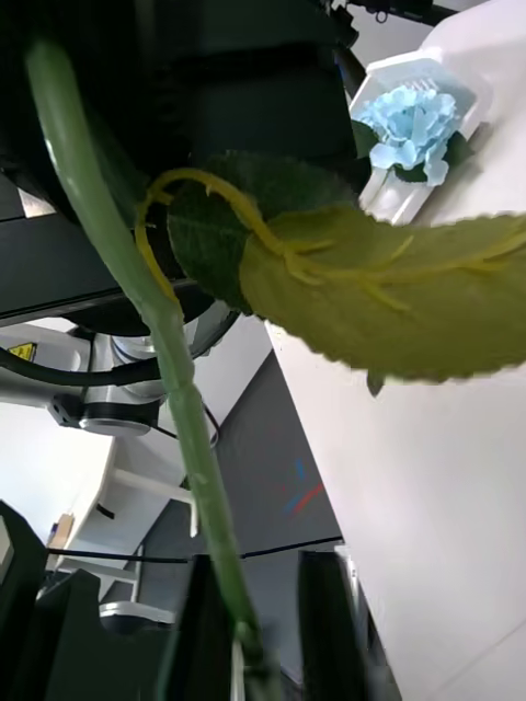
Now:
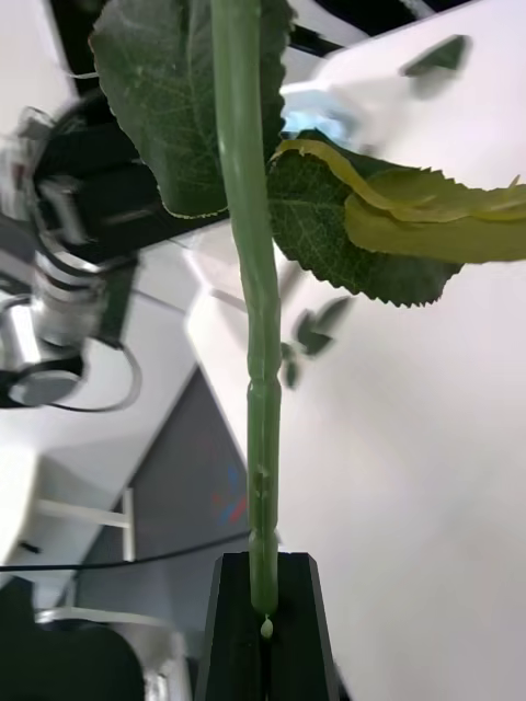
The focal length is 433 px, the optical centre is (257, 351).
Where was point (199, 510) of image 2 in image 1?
[265, 498]
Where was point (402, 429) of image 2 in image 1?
[509, 459]
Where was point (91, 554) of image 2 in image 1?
[160, 522]
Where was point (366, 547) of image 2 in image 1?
[455, 588]
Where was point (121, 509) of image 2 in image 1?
[188, 488]
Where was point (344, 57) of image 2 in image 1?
[458, 22]
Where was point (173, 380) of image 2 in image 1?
[247, 366]
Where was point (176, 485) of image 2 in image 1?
[244, 470]
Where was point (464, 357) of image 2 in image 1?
out of view
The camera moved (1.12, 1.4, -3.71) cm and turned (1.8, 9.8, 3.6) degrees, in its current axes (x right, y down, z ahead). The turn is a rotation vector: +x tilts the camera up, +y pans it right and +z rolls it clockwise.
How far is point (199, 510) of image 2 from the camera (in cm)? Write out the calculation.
Same point in image 1: (265, 498)
Lens distortion: small
Without the rotation = (265, 498) rotated by (-1.8, -9.8, -3.6) degrees = (200, 516)
Parallax in y = 516 − 510 = 6 px, too small to triangulate
Depth ≈ 217.2 cm
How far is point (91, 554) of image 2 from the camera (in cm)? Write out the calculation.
Same point in image 1: (160, 522)
Lens distortion: small
Without the rotation = (160, 522) rotated by (-1.8, -9.8, -3.6) degrees = (89, 556)
Parallax in x = 89 − 91 = -2 px, too small to triangulate
Depth ≈ 316.4 cm
